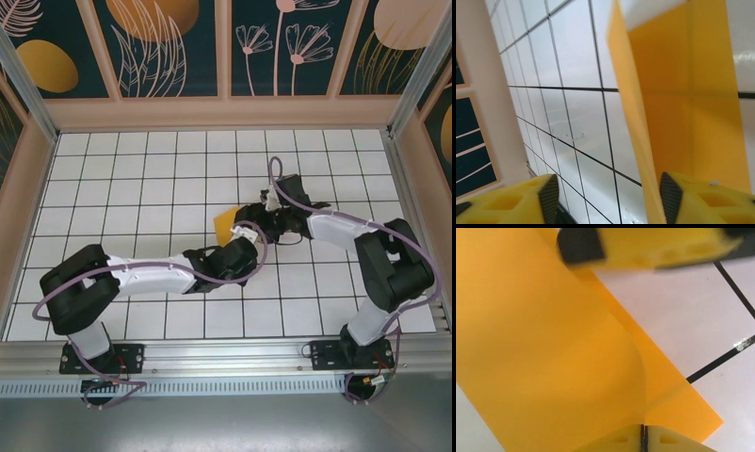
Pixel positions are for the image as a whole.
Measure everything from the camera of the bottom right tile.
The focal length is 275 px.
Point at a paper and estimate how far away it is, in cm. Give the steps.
Position in the image: (537, 345)
Edge pixels: (463, 392), (595, 277)
Size in the image = sqrt((595 - 463)**2 + (392 - 277)**2) = 175 px
Physical size ~ 9.6 cm
Depth = focal length * physical size / size in the image = 275 * 9.6 / 175 = 15.1 cm
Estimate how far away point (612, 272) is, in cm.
16.7
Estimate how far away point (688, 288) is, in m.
0.167
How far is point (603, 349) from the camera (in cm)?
15.4
